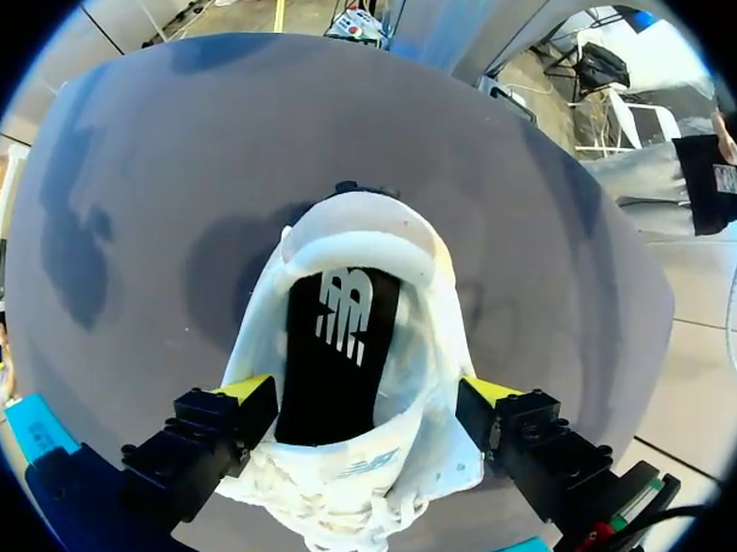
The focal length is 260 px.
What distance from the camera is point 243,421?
6.8 cm

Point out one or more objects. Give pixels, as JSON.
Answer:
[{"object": "table", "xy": [151, 192]}, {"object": "shoe", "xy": [373, 233]}, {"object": "insole", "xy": [339, 350]}]

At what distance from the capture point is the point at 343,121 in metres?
0.178

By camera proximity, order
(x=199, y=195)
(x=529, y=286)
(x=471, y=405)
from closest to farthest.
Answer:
(x=471, y=405) → (x=199, y=195) → (x=529, y=286)

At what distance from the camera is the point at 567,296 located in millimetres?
208

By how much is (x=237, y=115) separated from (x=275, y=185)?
8.2 centimetres

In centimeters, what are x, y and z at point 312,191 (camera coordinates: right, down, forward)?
(-4.0, -6.2, 17.7)

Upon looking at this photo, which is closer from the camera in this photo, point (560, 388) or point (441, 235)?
point (441, 235)

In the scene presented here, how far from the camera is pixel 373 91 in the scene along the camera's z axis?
0.180 metres

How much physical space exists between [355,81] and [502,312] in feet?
0.781

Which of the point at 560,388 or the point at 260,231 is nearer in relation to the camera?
the point at 260,231

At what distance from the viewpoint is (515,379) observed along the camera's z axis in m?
0.201

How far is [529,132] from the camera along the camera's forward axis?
0.201m

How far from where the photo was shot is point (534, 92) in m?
1.065

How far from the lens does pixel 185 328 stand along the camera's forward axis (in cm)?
16.5

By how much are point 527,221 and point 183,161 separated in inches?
12.15

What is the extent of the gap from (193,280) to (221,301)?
30 millimetres

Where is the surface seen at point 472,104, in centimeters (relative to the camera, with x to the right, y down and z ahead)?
(10.0, -16.5, 19.2)
